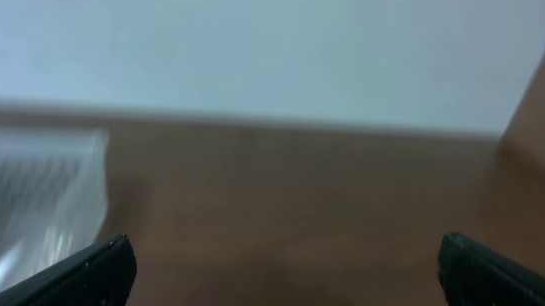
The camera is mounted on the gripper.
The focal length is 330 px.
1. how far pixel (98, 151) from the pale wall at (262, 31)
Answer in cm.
34.2 cm
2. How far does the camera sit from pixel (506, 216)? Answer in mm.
430 mm
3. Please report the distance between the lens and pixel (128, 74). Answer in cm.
57.1 cm
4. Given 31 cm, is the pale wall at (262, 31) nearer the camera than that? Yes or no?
no
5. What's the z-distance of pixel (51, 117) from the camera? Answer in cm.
55.3 cm
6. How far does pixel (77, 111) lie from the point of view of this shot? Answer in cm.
58.6 cm
